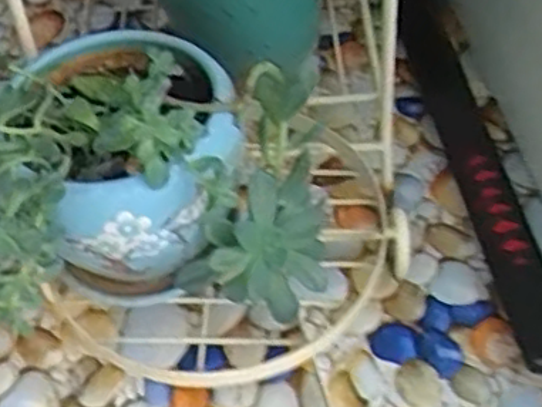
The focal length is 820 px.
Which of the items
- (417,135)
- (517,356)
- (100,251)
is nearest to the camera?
(100,251)

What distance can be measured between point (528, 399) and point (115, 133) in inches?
12.17

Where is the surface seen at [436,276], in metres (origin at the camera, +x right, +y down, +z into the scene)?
(0.116, 0.051, 0.576)

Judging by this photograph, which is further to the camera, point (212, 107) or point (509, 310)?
point (509, 310)

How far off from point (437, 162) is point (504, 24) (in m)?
0.14

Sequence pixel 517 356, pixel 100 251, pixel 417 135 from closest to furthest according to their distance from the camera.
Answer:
pixel 100 251 < pixel 517 356 < pixel 417 135

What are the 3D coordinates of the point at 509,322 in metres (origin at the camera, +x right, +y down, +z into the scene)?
(0.159, 0.079, 0.543)

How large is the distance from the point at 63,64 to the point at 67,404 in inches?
8.53

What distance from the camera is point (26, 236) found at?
0.36m

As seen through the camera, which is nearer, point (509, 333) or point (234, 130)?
point (234, 130)

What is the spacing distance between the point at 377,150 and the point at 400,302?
0.11m

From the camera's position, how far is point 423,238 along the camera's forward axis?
0.60m

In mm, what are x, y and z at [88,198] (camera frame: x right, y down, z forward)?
(-91, -2, 412)

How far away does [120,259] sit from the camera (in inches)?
17.35

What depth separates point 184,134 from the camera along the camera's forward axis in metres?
0.39

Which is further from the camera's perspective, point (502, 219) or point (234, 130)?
point (502, 219)

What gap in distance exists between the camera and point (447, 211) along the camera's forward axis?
608 millimetres

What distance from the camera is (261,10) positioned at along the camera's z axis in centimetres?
53.6

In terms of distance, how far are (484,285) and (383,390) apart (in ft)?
0.35

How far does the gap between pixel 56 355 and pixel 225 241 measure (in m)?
0.18

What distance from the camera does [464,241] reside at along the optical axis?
59.3 centimetres

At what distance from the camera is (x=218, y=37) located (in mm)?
566

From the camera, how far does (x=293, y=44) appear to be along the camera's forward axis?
1.861 feet
